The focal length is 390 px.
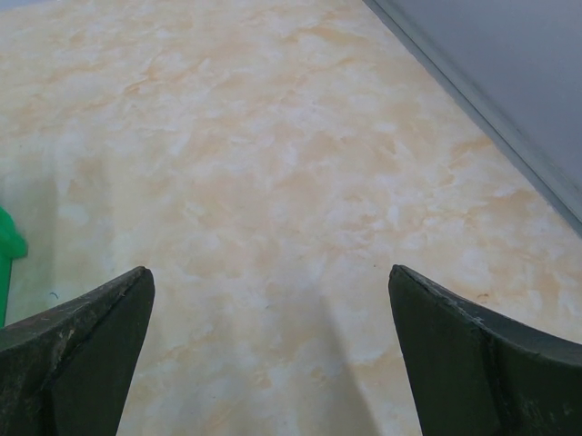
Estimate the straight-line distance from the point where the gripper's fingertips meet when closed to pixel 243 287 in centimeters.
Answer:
8.1

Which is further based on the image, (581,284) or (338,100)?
(338,100)

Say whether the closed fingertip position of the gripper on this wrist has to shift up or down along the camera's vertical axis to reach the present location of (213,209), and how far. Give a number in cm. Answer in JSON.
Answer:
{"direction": "up", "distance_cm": 2.7}

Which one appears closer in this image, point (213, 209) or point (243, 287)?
point (243, 287)

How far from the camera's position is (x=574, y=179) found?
0.271m

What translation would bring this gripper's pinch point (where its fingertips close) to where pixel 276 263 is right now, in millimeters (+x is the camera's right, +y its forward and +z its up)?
(-1, 85, -6)

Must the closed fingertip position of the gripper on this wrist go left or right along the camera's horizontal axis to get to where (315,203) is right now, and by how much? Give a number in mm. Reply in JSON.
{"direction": "right", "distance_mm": 23}

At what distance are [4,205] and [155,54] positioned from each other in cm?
18.2

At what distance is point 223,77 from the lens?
33.1 cm

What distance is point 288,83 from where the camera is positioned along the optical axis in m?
0.326

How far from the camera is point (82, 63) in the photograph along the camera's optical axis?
1.131 feet

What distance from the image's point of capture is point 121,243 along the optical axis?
24.1cm

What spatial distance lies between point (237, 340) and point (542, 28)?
1.044ft

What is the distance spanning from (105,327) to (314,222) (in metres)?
0.161

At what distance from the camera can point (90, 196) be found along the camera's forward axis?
10.31 inches

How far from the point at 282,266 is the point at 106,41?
0.287 m

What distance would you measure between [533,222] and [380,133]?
0.117 metres

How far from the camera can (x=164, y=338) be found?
209 millimetres

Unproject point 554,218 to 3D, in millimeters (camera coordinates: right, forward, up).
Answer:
(167, 251, 0)

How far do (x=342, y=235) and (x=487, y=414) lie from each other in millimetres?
166

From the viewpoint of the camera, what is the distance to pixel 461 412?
0.094 metres

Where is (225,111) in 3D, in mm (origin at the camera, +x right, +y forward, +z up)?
(-51, 308, 84)

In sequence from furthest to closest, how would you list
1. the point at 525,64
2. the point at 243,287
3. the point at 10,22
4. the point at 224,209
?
the point at 10,22 → the point at 525,64 → the point at 224,209 → the point at 243,287

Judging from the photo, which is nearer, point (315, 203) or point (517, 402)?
point (517, 402)

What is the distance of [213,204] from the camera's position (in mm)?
258

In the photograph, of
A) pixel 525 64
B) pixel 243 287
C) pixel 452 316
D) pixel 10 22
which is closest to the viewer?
pixel 452 316

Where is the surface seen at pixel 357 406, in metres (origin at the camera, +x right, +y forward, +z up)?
(0.032, 0.190, -0.091)
